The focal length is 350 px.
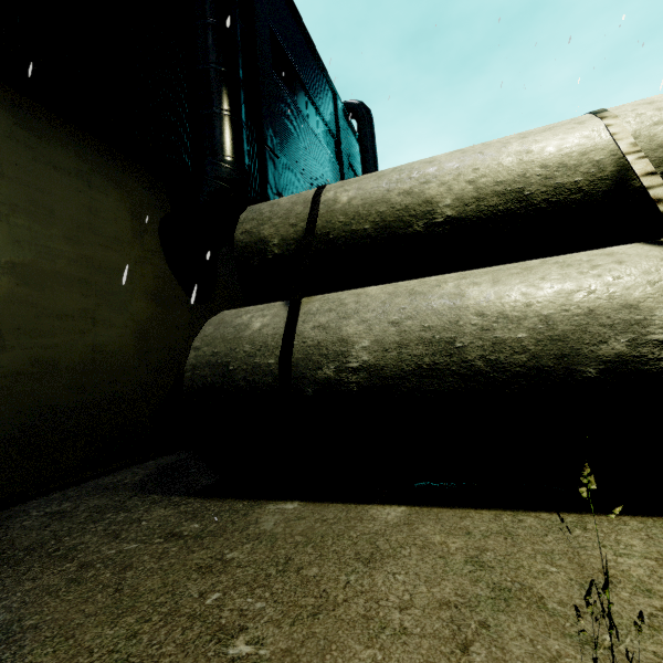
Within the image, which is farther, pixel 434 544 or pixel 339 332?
pixel 339 332

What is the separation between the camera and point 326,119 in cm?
1677

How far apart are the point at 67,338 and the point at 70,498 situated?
2010 millimetres

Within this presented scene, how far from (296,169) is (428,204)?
10.0 m

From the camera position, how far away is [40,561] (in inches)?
95.1

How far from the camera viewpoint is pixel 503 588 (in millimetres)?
1678

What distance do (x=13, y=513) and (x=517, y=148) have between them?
6250mm

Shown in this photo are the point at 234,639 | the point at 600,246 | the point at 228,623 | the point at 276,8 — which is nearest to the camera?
the point at 234,639

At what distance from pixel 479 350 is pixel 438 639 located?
1.79 meters

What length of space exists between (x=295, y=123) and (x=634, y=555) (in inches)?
572

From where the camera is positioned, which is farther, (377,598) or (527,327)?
(527,327)

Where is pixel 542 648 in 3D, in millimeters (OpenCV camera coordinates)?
(803, 1205, 1319)

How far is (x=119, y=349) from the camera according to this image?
532 cm

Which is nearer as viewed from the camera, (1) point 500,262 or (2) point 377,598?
(2) point 377,598

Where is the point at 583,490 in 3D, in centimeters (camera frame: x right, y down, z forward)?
(89, 56, 123)

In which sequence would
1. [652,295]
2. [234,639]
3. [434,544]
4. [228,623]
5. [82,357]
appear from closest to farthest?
1. [234,639]
2. [228,623]
3. [434,544]
4. [652,295]
5. [82,357]

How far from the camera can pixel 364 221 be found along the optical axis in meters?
4.08

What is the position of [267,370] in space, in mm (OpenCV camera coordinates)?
(-584, 360, 3268)

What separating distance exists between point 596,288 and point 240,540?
3.09 m

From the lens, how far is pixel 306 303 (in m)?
3.70

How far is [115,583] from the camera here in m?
2.05

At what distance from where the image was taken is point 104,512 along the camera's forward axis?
3263 millimetres

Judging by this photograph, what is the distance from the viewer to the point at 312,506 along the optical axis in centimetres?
292
